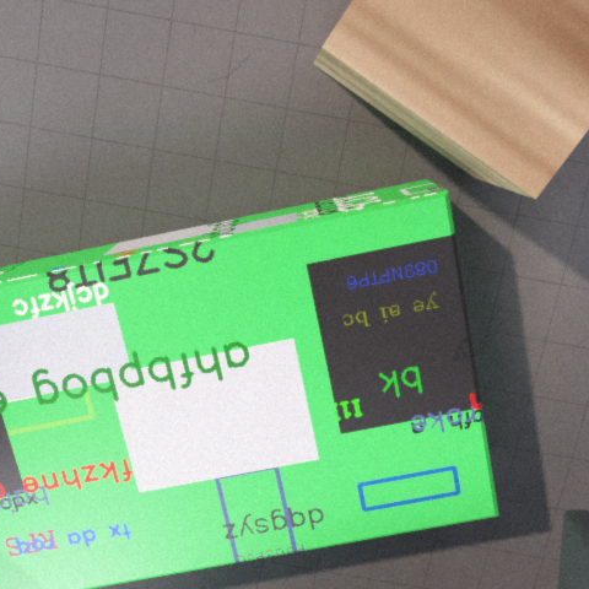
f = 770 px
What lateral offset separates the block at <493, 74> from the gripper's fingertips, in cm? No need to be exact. My estimate is 4cm to the right.
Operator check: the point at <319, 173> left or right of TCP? Looks like right.
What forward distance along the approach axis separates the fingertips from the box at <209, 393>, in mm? Still 11mm.
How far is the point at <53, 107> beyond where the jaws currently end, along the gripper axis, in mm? 32mm from the fingertips.
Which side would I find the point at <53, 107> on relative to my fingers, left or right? Left, judging by the image.
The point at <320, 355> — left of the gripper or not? no
